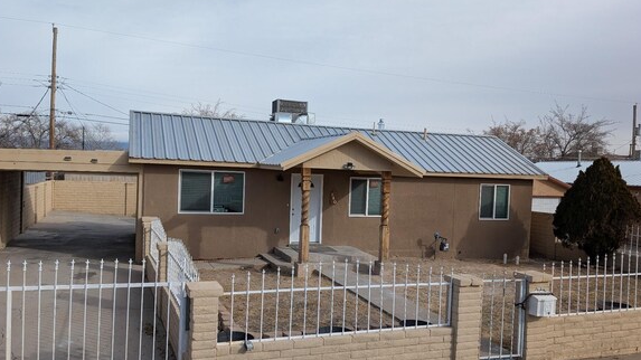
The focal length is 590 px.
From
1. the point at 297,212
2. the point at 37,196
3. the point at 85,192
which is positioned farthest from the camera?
the point at 85,192

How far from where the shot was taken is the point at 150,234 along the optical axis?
11472 mm

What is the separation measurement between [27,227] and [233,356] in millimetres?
19263

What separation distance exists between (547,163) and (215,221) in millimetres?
23154

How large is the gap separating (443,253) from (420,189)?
2100 mm

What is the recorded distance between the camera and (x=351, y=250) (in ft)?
52.0

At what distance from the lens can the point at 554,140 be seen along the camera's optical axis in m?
55.1

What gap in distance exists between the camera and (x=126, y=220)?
94.3ft

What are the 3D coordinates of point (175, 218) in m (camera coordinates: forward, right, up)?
(15.14, -3.78, -1.00)

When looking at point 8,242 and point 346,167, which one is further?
point 8,242

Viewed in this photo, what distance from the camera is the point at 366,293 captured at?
1109 centimetres

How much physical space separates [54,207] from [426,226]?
75.8 ft

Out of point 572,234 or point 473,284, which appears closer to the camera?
point 473,284

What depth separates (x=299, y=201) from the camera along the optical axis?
16406 millimetres

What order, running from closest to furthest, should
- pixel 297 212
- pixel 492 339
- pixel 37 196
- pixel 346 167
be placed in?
pixel 492 339, pixel 346 167, pixel 297 212, pixel 37 196

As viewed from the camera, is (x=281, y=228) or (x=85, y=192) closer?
(x=281, y=228)

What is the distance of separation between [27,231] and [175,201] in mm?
9255

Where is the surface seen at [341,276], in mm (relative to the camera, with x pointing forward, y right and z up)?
(12925, 467, -2133)

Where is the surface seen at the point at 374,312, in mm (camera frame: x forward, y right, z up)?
(9589, 877, -2166)

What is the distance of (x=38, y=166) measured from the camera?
14.2 meters

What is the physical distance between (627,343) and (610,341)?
1.16ft

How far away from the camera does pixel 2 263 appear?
1418 cm

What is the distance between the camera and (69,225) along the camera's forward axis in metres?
24.4
